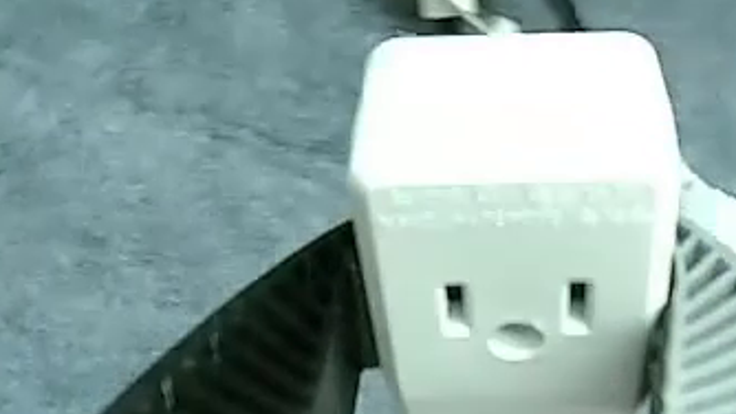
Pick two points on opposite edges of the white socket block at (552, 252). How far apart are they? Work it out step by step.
Real span: about 3.4 cm
Endpoints: (360, 252), (670, 252)
Span in pixels = 670 - 360 = 310 px
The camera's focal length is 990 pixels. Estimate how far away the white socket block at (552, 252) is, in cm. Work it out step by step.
Distance = focal length * real span / span in pixels = 990 * 3.4 / 310 = 10.9 cm
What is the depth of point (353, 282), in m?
0.119
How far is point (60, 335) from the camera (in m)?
0.248
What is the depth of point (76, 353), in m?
0.248
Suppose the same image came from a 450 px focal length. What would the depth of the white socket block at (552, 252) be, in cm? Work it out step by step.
Distance = focal length * real span / span in pixels = 450 * 3.4 / 310 = 4.9 cm
